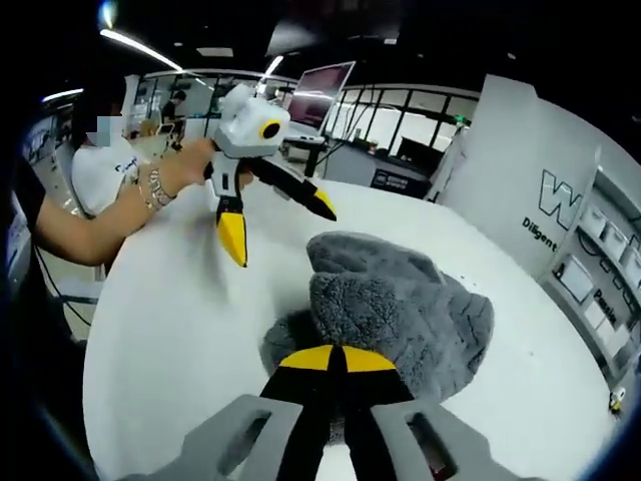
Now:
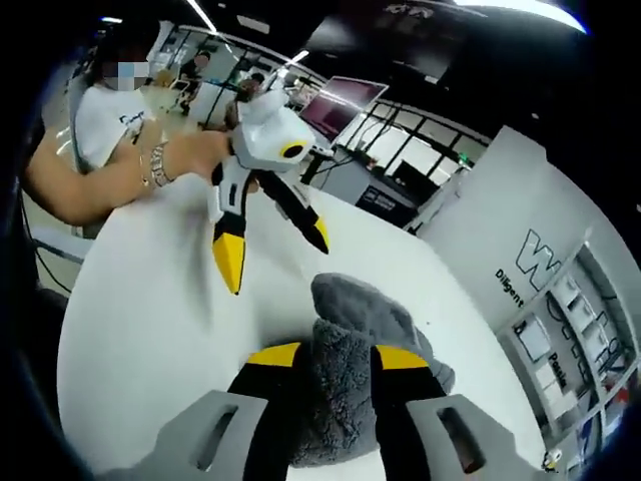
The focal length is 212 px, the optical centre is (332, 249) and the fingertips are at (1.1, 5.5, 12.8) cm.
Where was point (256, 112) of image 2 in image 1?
[228, 107]
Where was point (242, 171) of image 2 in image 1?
[231, 162]
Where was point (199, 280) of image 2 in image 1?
[213, 272]
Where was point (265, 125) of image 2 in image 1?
[239, 116]
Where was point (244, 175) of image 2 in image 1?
[234, 165]
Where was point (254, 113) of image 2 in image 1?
[226, 108]
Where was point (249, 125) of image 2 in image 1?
[226, 121]
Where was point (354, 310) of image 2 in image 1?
[350, 258]
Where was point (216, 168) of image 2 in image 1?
[207, 167]
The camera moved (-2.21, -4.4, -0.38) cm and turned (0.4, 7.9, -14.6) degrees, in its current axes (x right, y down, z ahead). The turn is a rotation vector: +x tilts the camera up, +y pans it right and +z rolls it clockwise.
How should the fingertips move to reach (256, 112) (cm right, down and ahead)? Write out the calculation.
Same point in image 1: (228, 107)
Lens distortion: too large to triangulate
Estimated depth ≈ 17.6 cm
Right of the camera ≈ -7.9 cm
Down from the camera ≈ -14.2 cm
Offset = (right, down, depth) − fingertips = (-7.9, -14.2, 17.6) − (1.1, 5.5, 12.8) = (-9.0, -19.7, 4.8) cm
Between the fingers? no
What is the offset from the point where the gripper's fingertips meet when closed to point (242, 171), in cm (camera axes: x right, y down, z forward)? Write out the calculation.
Same point in image 1: (231, 162)
Lens distortion: too large to triangulate
Estimated depth ≈ 20.9 cm
Right of the camera ≈ -10.0 cm
Down from the camera ≈ -8.7 cm
Offset = (right, down, depth) − fingertips = (-10.0, -8.7, 20.9) − (1.1, 5.5, 12.8) = (-11.1, -14.2, 8.1) cm
Between the fingers? no
